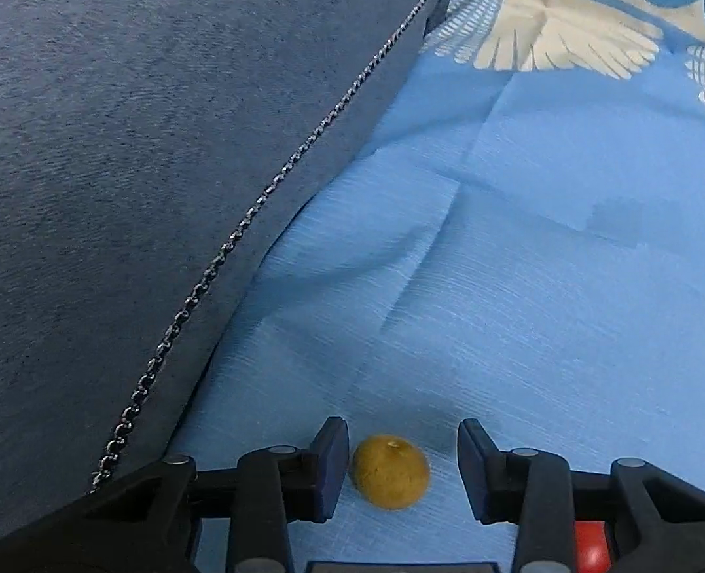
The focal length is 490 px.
Is the small yellow fruit near (x=390, y=470) nearer the camera than the point at (x=558, y=486), or is it the reverse?
Answer:
the point at (x=558, y=486)
What's the camera-distance offset of the point at (x=345, y=162) beyond the point at (x=300, y=82)? No need to be exact. Say it as you would aloud.
Answer:
seven centimetres
Give me the range from the camera to the point at (x=71, y=141). No need to be exact. Say it as you would aloud.
Answer:
ten centimetres
distance from the small yellow fruit near (x=390, y=470) to the point at (x=446, y=559)? No need to be exact. Say it as you would aloud.
Answer:
four centimetres
Not the pixel distance, the real one: how far is the point at (x=131, y=191) from the point at (x=446, y=349)? No need to be exact. Say it as you would aloud.
Answer:
thirteen centimetres
Range to the point at (x=446, y=349)? No need to be exact. Say it as you would aloud.
Answer:
nineteen centimetres
Please give distance of the point at (x=300, y=82) from the point at (x=345, y=162). No need to be exact. Say it as you would aloud.
Answer:
seven centimetres
